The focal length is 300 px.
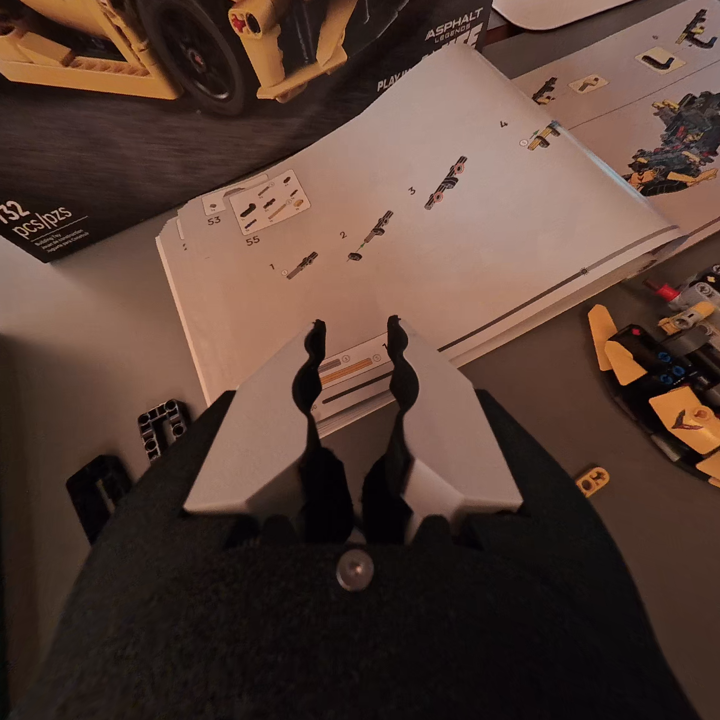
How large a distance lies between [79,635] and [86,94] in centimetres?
24.4

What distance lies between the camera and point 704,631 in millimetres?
126

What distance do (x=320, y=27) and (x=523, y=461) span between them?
0.266 metres

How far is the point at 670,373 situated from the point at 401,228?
0.162 m

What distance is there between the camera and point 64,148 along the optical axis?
0.580ft

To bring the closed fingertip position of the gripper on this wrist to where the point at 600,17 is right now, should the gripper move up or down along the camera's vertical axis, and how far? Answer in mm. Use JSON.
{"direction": "up", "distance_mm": 299}

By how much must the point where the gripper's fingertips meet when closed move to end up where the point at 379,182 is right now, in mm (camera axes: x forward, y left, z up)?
(61, -14, 111)

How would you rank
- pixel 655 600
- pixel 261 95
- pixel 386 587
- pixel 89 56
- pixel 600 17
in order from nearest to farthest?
pixel 386 587 < pixel 655 600 < pixel 89 56 < pixel 261 95 < pixel 600 17

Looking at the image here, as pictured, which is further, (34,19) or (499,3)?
(499,3)

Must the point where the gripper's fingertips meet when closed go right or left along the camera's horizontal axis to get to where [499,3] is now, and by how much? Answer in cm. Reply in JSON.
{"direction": "right", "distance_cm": 13.4}

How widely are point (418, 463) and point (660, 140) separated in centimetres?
30.7

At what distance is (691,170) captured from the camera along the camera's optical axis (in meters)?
0.204

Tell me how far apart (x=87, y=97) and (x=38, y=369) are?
16.3cm

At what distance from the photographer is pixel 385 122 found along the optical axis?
21.8 cm

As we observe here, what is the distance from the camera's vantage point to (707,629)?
0.415ft

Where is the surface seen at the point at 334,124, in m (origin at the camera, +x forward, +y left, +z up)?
(0.240, 0.020, 0.187)

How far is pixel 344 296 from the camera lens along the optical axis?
0.194 metres

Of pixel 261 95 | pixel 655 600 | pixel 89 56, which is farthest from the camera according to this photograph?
pixel 261 95

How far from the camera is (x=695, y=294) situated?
152 mm

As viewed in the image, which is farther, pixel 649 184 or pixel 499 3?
pixel 499 3

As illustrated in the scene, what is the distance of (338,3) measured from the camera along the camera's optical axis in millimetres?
183

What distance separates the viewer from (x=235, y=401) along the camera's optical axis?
0.090 meters

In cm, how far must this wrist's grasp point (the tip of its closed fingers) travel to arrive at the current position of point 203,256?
14.1

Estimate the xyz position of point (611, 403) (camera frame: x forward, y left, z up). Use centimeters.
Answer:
(16.1, -13.4, -2.3)

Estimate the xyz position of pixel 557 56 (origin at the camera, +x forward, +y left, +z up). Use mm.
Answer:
(262, -171, 263)

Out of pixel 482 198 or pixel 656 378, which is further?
pixel 482 198

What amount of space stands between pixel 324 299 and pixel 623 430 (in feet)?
0.589
